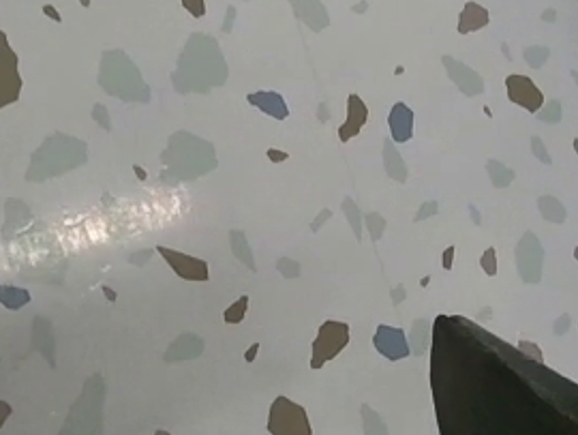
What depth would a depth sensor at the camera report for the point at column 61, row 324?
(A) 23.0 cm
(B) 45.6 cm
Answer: A
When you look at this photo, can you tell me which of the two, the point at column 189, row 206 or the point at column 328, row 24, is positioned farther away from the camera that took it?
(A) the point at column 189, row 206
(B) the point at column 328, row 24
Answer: B
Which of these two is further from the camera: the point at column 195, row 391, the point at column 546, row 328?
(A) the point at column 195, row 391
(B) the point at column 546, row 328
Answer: B
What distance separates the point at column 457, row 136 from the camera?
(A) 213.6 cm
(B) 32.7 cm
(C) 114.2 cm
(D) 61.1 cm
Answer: B
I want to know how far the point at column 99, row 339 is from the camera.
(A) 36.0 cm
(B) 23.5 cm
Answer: B
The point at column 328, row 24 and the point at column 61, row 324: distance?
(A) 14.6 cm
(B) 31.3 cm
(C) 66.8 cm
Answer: A
